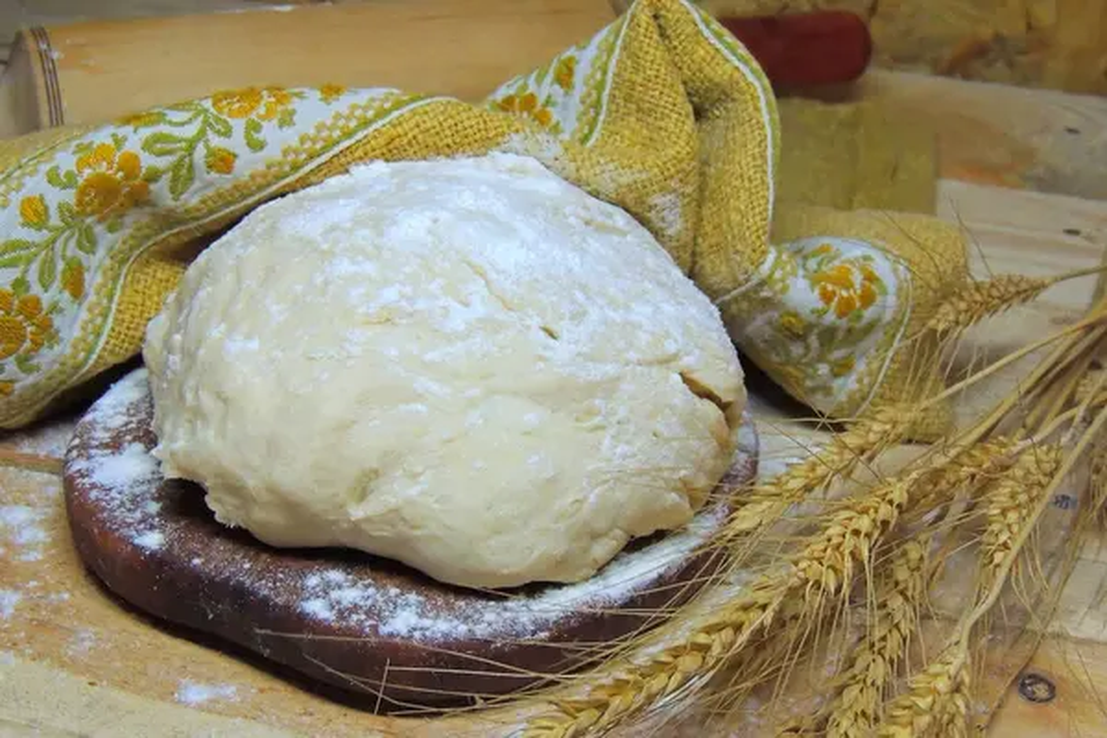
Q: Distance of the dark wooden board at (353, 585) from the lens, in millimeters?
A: 697 mm
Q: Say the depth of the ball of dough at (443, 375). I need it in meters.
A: 0.693 m
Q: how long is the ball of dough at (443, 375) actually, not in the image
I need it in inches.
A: 8.6 in
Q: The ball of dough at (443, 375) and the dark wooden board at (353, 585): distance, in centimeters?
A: 8.2 cm
